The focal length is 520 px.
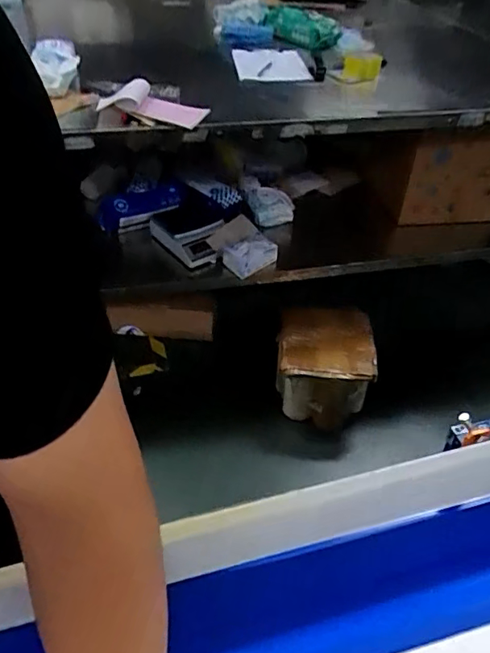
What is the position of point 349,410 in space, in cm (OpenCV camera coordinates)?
(30.3, 24.4, 150.5)

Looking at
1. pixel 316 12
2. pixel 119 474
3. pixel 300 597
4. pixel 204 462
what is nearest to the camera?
pixel 119 474

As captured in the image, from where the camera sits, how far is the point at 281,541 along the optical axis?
1.610ft

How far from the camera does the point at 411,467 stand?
461mm

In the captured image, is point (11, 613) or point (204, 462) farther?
point (204, 462)

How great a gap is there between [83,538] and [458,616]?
35.7 cm

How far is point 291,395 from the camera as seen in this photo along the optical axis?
1468 millimetres

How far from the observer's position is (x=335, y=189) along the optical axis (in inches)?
66.61

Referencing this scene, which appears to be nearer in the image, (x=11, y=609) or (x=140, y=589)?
(x=140, y=589)

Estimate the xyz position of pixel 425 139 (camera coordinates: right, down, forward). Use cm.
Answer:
(45.7, -47.1, 131.1)

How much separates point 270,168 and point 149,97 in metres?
0.616

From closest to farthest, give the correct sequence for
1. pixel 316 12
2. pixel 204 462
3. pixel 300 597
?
pixel 300 597 → pixel 316 12 → pixel 204 462

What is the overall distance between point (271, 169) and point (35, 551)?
1.513 meters

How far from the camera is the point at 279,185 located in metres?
1.669

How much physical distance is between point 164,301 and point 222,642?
4.216 ft

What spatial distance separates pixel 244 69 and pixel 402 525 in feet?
4.042

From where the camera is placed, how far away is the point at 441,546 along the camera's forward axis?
52.4 cm

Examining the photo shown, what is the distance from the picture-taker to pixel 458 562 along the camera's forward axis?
51.0 centimetres

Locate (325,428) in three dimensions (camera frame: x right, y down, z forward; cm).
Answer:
(24.2, 30.5, 155.0)

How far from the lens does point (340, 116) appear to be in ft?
3.772

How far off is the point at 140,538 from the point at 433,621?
308mm

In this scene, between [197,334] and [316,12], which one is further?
[197,334]

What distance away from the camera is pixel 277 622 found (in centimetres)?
46.2
